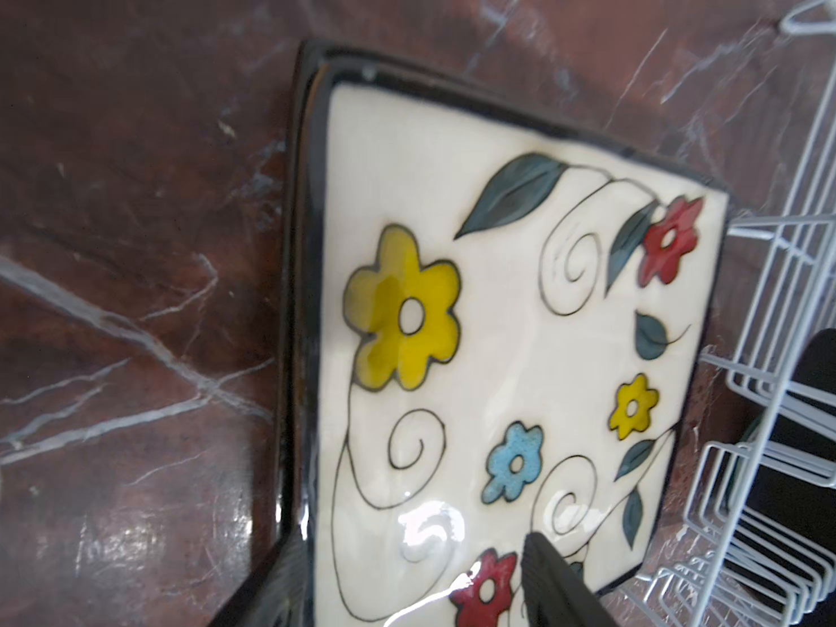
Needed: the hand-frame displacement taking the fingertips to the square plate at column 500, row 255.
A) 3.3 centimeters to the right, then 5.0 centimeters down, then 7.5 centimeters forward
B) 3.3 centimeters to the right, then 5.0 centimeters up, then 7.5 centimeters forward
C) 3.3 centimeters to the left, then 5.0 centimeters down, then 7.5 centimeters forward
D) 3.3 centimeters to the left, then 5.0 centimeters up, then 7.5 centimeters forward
B

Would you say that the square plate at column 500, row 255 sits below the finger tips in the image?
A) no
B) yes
A

